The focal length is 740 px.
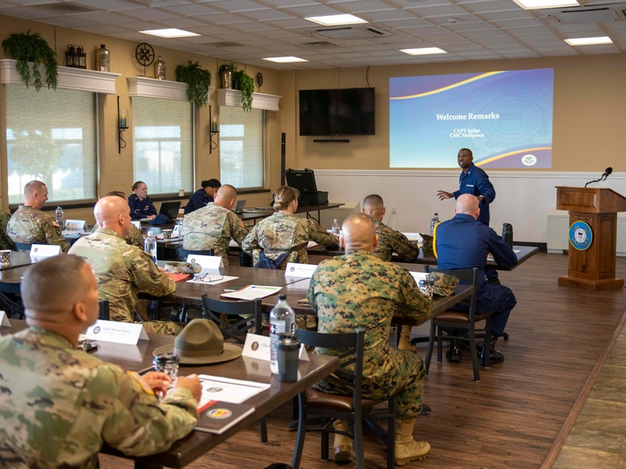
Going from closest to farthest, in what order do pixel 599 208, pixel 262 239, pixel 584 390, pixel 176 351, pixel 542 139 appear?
pixel 176 351
pixel 584 390
pixel 262 239
pixel 599 208
pixel 542 139

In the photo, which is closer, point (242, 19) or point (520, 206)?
point (242, 19)

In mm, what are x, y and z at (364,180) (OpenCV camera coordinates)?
(955, -1006, 13676)

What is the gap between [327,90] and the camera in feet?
44.2

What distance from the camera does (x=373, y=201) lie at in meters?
5.79

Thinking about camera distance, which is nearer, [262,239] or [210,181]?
[262,239]

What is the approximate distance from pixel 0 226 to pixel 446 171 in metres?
7.97

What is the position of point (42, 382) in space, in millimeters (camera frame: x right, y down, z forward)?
(-653, 357, 1808)

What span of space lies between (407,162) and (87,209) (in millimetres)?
5857

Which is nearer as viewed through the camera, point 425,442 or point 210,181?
point 425,442

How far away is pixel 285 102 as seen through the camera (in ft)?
46.6

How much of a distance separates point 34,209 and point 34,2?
261 centimetres

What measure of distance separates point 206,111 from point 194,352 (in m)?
9.67

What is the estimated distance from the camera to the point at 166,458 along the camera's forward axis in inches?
78.0

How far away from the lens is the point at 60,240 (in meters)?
6.56

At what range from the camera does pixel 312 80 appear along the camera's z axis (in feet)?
45.7

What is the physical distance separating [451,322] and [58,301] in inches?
146

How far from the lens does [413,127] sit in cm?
1309

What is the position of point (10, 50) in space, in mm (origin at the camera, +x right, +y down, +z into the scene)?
(-3461, -2118, 8598)

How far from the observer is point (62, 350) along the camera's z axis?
6.12 feet

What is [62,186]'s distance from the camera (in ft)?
31.8

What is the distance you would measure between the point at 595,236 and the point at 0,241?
6.29 meters

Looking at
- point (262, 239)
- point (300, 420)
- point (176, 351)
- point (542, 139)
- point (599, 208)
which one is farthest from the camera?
point (542, 139)
